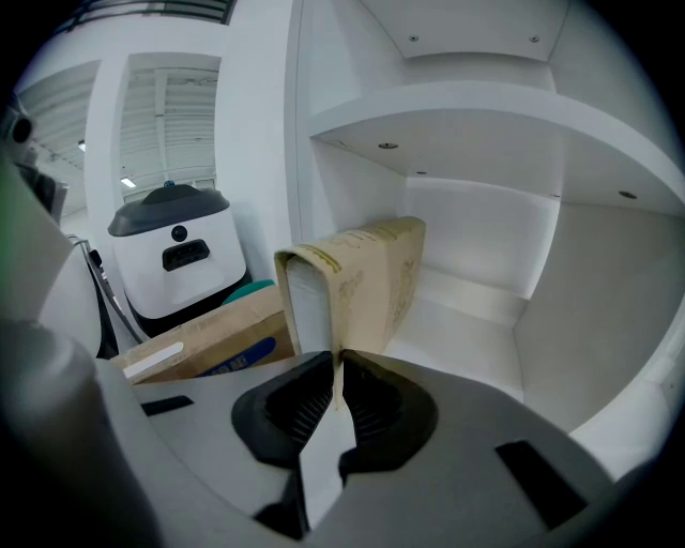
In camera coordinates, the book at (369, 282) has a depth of 116 mm.
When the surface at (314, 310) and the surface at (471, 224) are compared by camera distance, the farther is the surface at (471, 224).
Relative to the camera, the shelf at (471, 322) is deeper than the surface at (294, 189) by 123 mm.
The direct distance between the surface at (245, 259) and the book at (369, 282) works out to 1082 mm.
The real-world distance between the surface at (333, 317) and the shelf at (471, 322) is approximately 283 mm.
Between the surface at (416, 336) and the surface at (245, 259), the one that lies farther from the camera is the surface at (245, 259).
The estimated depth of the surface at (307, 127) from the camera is 86 mm.
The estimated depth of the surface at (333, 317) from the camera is 95 mm.
